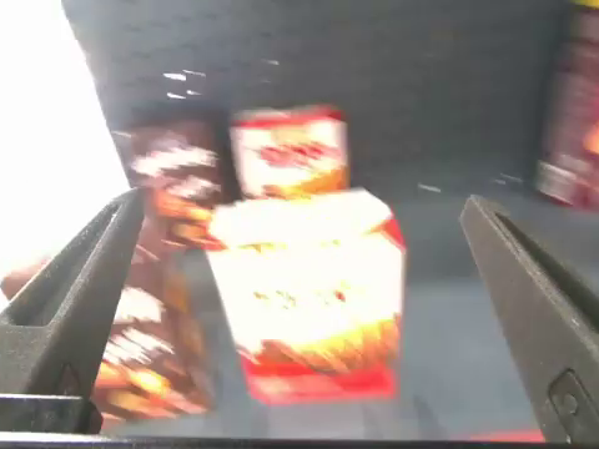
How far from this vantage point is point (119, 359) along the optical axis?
236 millimetres

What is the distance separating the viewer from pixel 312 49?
1.418 ft

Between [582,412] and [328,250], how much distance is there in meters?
0.13

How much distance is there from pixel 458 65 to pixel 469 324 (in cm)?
28.0

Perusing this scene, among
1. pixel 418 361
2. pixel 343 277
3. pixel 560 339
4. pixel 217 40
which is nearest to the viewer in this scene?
pixel 560 339

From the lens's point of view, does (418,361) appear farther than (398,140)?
No

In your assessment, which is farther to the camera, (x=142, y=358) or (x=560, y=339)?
(x=142, y=358)

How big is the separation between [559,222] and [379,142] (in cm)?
20.9

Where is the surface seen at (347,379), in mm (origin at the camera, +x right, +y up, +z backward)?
(31, -100, -263)

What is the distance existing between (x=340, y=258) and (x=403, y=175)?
0.33 m

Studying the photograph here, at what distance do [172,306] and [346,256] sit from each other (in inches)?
4.03

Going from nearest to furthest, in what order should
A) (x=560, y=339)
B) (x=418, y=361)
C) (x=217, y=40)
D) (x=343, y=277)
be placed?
(x=560, y=339) < (x=343, y=277) < (x=418, y=361) < (x=217, y=40)

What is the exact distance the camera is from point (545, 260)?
0.10 meters

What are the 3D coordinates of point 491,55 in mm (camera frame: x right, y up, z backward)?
(202, 179, -445)

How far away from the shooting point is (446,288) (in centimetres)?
35.7

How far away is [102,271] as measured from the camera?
0.290 feet

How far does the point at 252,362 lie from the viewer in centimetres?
24.5

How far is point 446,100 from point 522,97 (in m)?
0.09

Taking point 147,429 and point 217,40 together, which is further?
point 217,40

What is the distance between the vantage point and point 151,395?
10.28 inches

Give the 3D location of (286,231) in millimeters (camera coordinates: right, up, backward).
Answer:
(-7, -4, -211)

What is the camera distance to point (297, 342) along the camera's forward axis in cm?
23.8

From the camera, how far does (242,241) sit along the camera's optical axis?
20.4 centimetres
